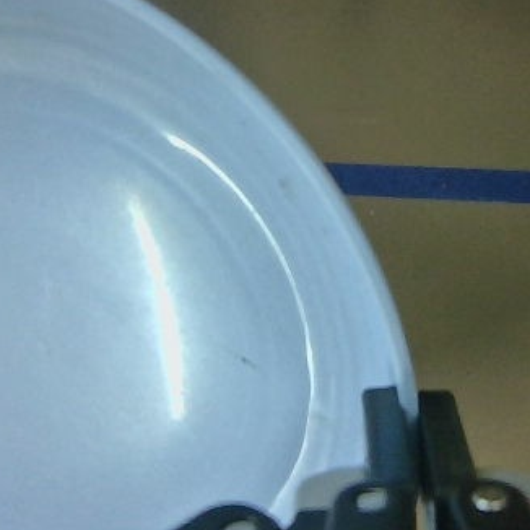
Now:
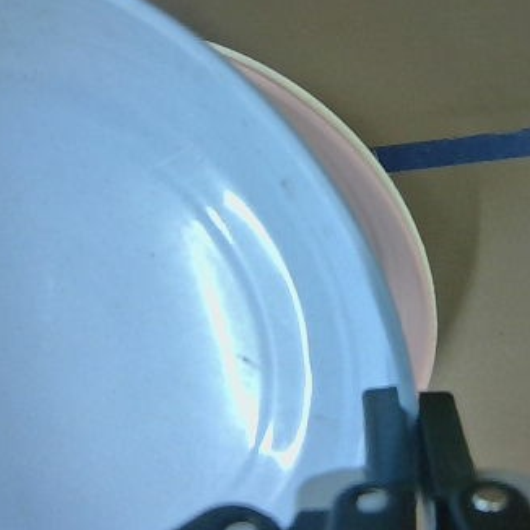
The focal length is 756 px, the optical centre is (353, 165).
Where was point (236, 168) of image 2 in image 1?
moved
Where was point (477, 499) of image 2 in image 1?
on the gripper
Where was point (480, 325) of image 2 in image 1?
out of view
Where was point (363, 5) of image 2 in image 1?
out of view
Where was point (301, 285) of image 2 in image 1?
moved
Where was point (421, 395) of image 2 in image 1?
on the gripper
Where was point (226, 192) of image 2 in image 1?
moved
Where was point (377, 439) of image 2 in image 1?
on the gripper
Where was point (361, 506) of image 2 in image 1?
on the gripper
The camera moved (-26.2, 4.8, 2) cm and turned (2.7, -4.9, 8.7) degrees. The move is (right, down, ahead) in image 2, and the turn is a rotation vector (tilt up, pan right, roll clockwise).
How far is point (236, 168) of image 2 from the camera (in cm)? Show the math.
In image 1: it moved, so can't triangulate
Depth ≈ 16.9 cm
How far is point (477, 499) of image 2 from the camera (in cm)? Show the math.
In image 1: it moves with the camera, so can't triangulate
Depth ≈ 11.3 cm
